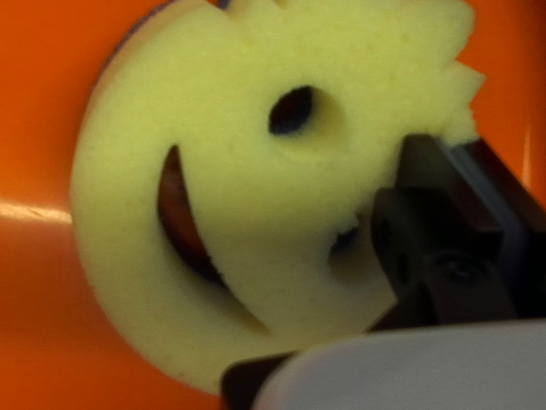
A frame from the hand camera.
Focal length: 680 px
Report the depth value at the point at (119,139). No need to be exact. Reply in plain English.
Its depth is about 15 centimetres.
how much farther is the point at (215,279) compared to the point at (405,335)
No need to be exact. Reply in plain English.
I'd say 9 centimetres.
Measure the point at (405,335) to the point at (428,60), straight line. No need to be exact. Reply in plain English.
I get 9 centimetres.
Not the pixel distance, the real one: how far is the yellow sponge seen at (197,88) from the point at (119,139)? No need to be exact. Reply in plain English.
That's roughly 2 centimetres.
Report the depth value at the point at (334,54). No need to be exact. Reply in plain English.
Depth: 15 centimetres.
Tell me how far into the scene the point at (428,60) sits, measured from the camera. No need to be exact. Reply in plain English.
Roughly 15 centimetres from the viewpoint.
